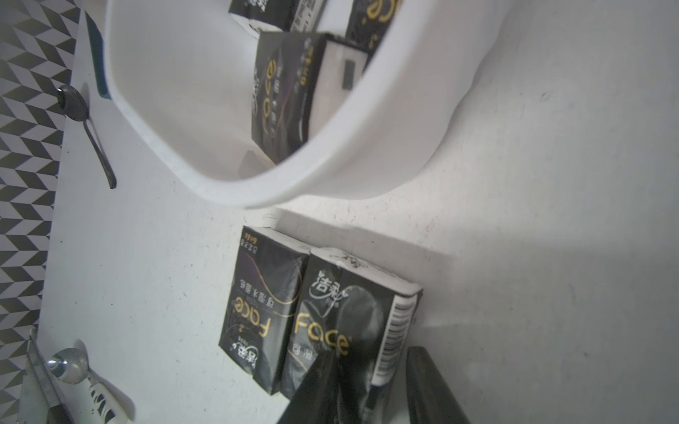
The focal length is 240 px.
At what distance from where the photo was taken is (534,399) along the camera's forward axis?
0.256 feet

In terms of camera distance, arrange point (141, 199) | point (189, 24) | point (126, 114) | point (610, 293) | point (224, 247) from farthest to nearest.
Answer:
point (141, 199)
point (224, 247)
point (189, 24)
point (126, 114)
point (610, 293)

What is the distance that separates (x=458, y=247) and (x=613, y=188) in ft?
0.154

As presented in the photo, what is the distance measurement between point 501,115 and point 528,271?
0.053 m

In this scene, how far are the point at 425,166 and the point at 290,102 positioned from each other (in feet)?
0.187

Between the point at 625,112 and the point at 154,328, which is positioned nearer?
the point at 625,112

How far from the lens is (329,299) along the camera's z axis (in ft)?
0.300

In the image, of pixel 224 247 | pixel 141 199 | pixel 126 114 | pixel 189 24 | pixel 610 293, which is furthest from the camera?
pixel 141 199

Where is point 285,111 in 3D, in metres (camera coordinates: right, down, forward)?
(-0.022, -0.035, 0.082)

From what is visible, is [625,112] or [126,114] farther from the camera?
[126,114]

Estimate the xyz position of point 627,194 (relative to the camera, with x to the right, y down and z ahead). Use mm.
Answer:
(83, -7, 71)

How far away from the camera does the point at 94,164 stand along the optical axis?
0.295m

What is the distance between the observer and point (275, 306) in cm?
10.3

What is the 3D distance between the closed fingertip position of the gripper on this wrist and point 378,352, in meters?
0.017

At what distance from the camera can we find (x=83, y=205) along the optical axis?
0.994ft

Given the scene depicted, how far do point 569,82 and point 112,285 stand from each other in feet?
1.219

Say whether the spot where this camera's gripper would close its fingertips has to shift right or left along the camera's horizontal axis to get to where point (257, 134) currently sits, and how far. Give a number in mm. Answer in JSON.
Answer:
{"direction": "left", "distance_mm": 44}

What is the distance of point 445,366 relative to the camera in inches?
3.59

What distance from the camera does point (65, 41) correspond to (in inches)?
15.51

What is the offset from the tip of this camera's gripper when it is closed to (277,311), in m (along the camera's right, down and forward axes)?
(-0.036, -0.014, 0.008)

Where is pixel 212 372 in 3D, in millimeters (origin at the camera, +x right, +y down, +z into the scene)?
(-92, 96, 158)

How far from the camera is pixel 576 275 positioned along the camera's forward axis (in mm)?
75

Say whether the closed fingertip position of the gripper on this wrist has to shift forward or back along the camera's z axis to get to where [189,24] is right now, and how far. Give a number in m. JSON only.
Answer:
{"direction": "forward", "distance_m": 0.026}

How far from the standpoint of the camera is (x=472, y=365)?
8.7 cm

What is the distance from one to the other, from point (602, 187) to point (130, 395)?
0.340m

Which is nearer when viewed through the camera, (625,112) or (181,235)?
(625,112)

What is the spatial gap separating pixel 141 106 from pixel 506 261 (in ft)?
0.507
